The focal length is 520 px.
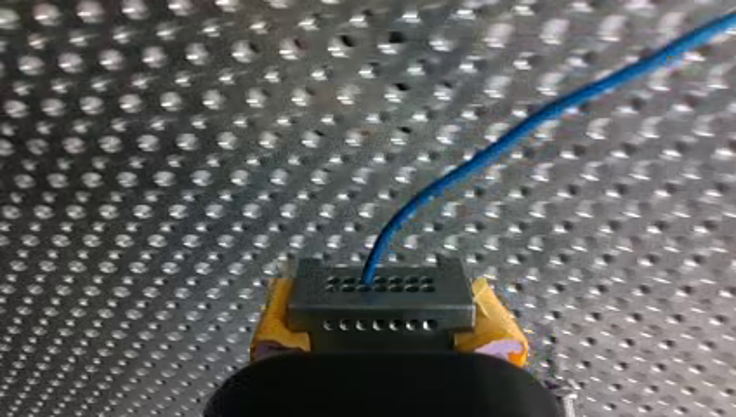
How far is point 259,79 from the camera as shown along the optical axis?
219 mm

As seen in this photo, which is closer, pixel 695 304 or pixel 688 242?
pixel 688 242

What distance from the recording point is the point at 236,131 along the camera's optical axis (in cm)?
23.7

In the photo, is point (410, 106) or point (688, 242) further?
point (688, 242)

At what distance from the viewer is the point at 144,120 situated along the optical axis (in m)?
0.24

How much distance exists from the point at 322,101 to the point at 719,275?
0.20m

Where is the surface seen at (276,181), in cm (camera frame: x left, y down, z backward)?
(4.5, -2.0, -25.1)

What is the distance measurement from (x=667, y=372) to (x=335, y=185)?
8.46 inches

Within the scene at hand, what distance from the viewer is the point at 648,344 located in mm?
283

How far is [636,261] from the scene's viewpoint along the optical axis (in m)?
0.25

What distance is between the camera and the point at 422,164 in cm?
23.3

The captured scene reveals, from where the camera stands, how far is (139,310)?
0.33m

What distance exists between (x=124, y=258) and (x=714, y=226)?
301mm

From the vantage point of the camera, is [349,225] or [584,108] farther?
[349,225]

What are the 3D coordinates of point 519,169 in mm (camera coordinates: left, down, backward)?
(-65, -24, -229)

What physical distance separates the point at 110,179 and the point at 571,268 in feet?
0.77

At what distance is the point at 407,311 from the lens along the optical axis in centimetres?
11.2
